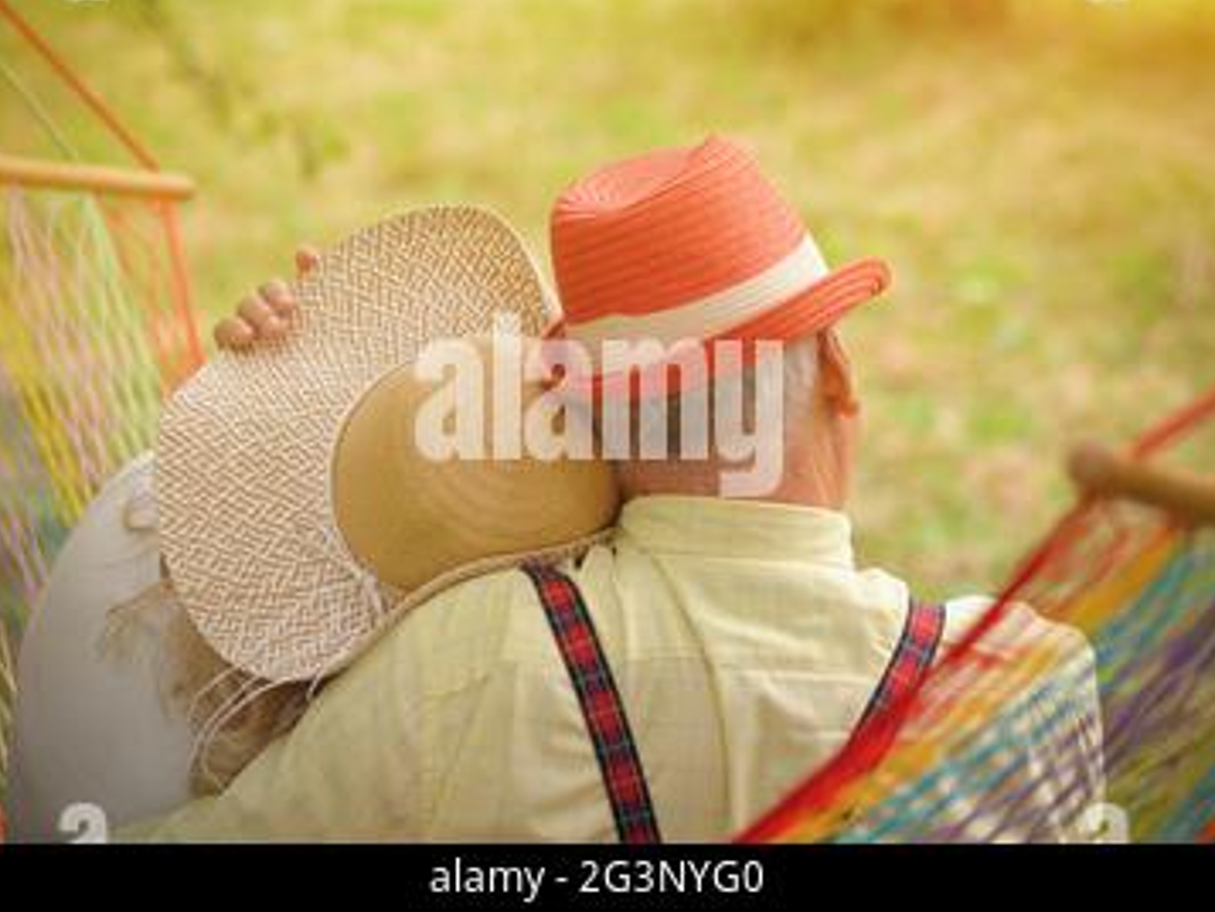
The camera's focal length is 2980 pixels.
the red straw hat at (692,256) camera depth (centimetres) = 218
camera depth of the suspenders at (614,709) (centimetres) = 212
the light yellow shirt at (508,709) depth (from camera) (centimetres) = 212
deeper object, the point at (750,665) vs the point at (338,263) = point at (338,263)
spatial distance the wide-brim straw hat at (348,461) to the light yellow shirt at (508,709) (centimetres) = 30
